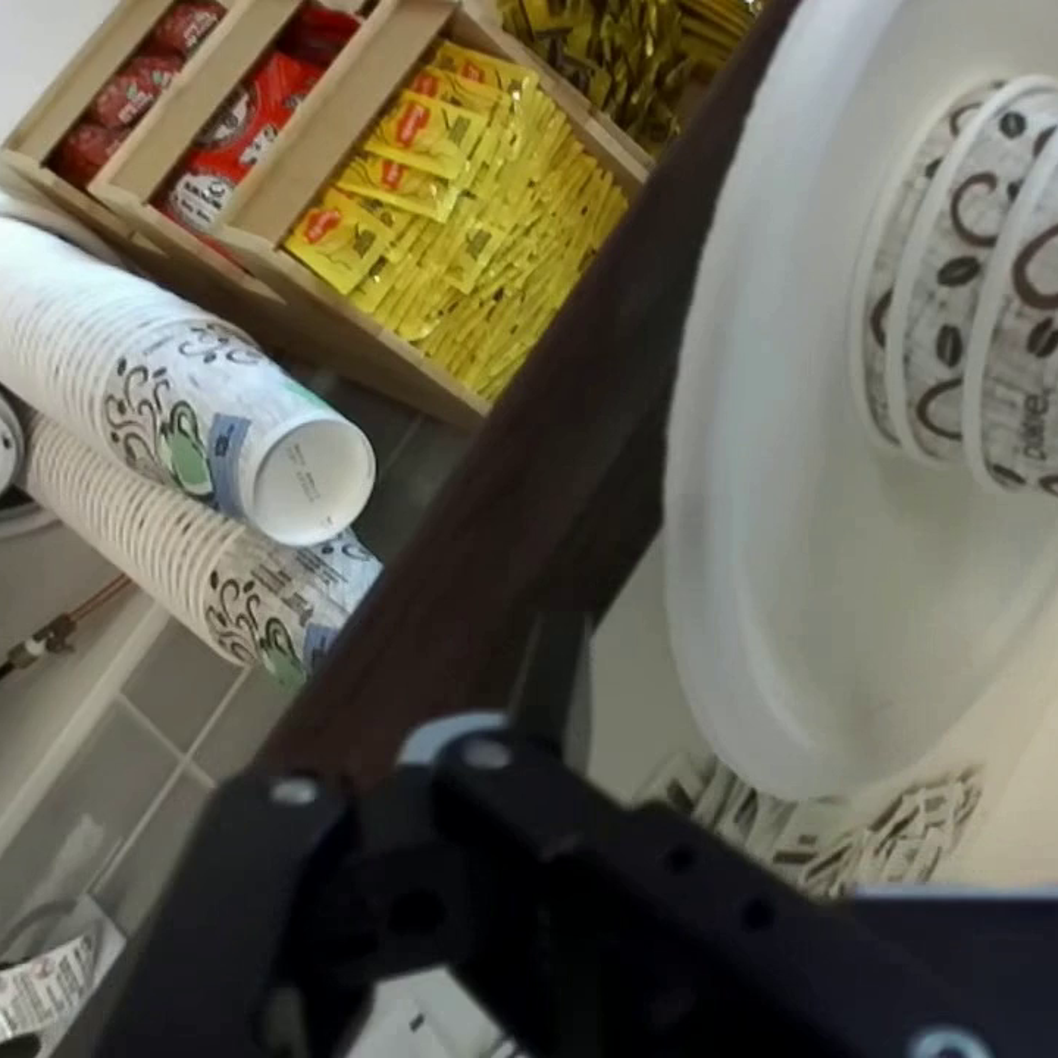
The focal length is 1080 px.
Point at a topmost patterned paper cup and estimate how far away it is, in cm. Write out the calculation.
Location: (141, 372)
Edge pixels: (103, 449), (181, 301)
Apparent span = sqrt((181 - 103)**2 + (449 - 301)**2) = 167 px
Real span ~ 7.8 cm
Depth = focal length * real span / apparent span = 1080 * 7.8 / 167 = 50.4 cm
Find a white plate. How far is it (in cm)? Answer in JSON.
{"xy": [866, 575], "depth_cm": 25.3}
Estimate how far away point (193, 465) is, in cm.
45.6
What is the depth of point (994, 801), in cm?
43.1
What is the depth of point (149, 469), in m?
0.48
